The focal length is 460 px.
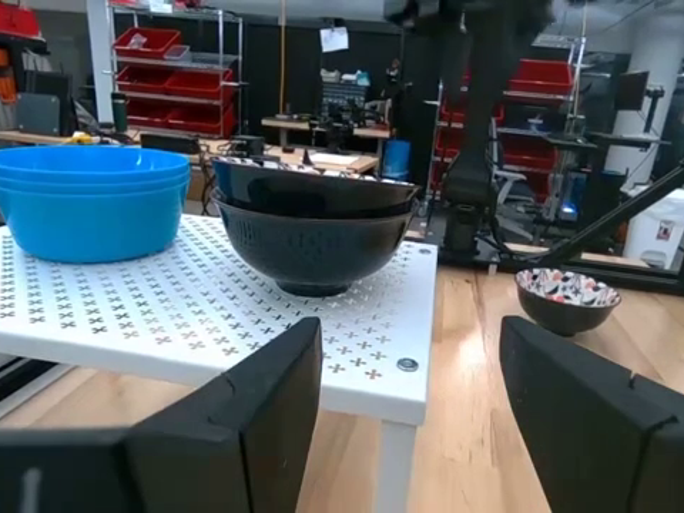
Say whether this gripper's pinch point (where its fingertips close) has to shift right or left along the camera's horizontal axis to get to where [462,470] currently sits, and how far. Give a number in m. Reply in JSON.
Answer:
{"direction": "right", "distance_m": 0.070}

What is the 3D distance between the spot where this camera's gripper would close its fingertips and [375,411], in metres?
0.087

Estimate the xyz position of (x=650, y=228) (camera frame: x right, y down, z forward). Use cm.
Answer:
(253.8, -22.9, 360.7)

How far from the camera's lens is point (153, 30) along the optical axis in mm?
4541

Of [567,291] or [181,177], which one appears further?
[567,291]

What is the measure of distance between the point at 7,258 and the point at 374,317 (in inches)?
8.99

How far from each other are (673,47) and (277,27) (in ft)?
12.501

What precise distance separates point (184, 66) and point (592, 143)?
3.914m

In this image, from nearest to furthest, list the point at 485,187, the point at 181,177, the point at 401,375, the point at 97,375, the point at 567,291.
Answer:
the point at 401,375 < the point at 181,177 < the point at 97,375 < the point at 567,291 < the point at 485,187

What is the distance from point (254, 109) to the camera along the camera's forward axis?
16.834 ft

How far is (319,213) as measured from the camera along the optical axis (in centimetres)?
22.6

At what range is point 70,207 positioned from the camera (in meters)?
0.269

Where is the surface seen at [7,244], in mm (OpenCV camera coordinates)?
(-220, -8, 318)

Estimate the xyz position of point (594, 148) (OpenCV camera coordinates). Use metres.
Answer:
(2.139, -0.909, 3.751)

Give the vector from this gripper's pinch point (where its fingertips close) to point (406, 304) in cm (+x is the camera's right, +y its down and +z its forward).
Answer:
(2.1, 0.8, 16.0)

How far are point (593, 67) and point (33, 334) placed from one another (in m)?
5.187

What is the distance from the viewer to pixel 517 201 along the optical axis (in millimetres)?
4166

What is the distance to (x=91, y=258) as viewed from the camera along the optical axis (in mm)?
289

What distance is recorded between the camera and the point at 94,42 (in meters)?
4.141

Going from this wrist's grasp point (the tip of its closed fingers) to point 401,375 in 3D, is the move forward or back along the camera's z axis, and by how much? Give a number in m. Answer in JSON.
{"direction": "forward", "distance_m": 0.087}

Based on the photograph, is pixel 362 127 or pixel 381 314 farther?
pixel 362 127

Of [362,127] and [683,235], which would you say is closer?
[683,235]

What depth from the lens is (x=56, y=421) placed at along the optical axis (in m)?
0.366

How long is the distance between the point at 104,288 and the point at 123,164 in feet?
0.422

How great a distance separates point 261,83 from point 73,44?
1.713 m

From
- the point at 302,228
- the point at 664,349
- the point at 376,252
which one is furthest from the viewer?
the point at 664,349

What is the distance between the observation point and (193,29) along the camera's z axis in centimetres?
489.1
